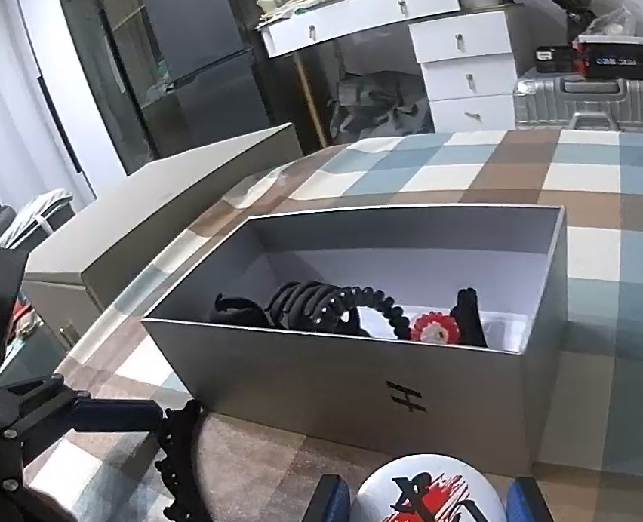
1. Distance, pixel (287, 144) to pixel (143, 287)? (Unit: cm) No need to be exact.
30
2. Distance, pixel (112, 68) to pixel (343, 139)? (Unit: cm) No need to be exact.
152
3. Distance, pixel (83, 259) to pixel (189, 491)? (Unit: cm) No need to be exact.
36
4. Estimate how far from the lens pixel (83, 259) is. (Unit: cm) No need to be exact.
47
